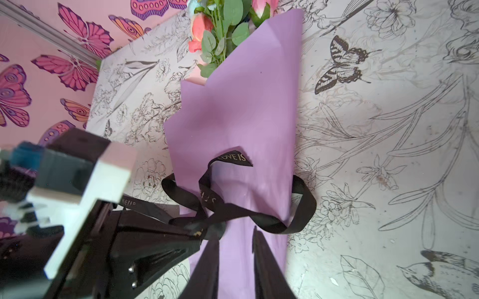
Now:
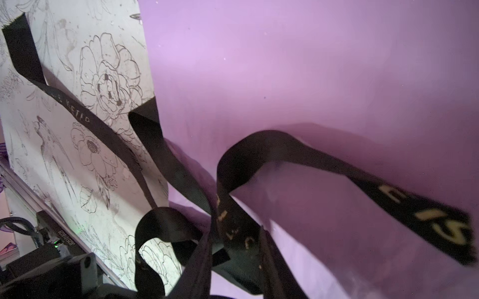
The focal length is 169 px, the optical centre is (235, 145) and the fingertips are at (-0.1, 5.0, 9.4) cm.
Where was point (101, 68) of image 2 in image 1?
[147, 173]
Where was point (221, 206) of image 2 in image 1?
[202, 191]
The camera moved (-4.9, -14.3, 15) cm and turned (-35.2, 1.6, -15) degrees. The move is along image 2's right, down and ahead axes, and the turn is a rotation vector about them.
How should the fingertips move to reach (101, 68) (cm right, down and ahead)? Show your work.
In image 1: (147, 173)
Lens distortion: small
Without the rotation = (147, 173) rotated by (35.2, -1.6, 15) degrees = (138, 34)
Shift in x = 138 - 101 = 37 px
Pixels from centre = 138 - 235 = -97 px
Depth = (focal length * move right - pixels from centre * move ahead) / shift = (169 * (-4.9) - (-97) * 15) / 37 = (-828.1 - (-1455)) / 37 = 626.9 / 37 = 16.9 cm
Right of the camera ~ -13.3 cm
Down from the camera ~ -7.2 cm
Offset = (right, down, depth) - fingertips = (-13.3, -7.2, 16.9) - (-0.1, 5.0, 9.4) = (-13.2, -12.2, 7.5) cm
Between the fingers? no
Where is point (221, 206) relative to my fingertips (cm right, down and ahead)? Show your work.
In image 1: (202, 191)
Lens distortion: small
Without the rotation = (202, 191) rotated by (35.2, -1.6, 15) degrees = (199, 73)
Shift in y = 73 - 206 = -133 px
Pixels from centre = 73 - 145 = -72 px
Depth = (focal length * move down - pixels from centre * move ahead) / shift = (169 * (-14.3) - (-72) * 15) / (-133) = (-2416.7 - (-1080)) / (-133) = -1336.7 / (-133) = 10.1 cm
Right of the camera ~ -0.8 cm
Down from the camera ~ 3.4 cm
Offset = (right, down, depth) - fingertips = (-0.8, 3.4, 10.1) - (-0.1, 5.0, 9.4) = (-0.7, -1.6, 0.7) cm
Between the fingers? maybe
